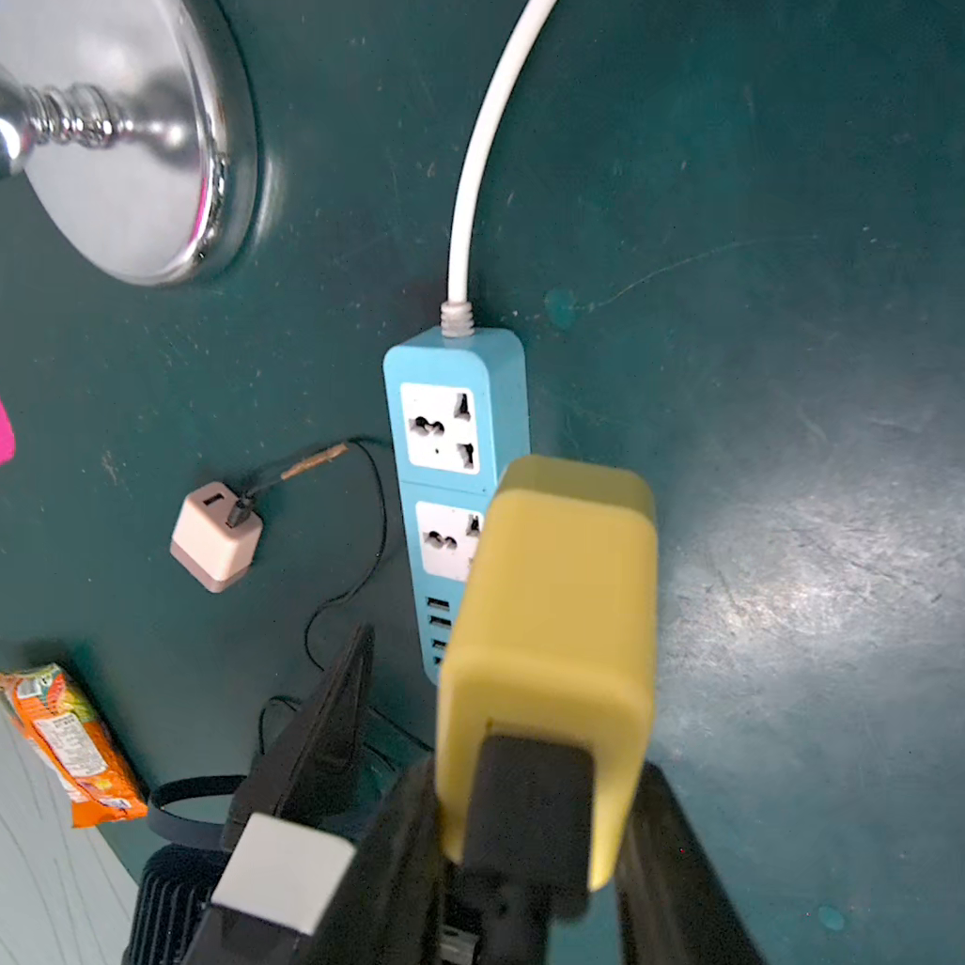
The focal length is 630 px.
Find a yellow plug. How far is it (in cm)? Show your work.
Pixel: (548, 673)
Edge pixels: (449, 647), (653, 690)
Size in the image = √((653 − 449)² + (690 − 647)²) = 208 px
Physical size ≈ 2.5 cm
Depth = focal length × physical size ÷ size in the image = 630 × 2.5 ÷ 208 = 7.6 cm
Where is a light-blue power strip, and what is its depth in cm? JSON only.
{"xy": [454, 382], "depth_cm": 24.4}
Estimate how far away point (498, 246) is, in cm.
25.5
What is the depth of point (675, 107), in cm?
21.2
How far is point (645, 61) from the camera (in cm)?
21.1
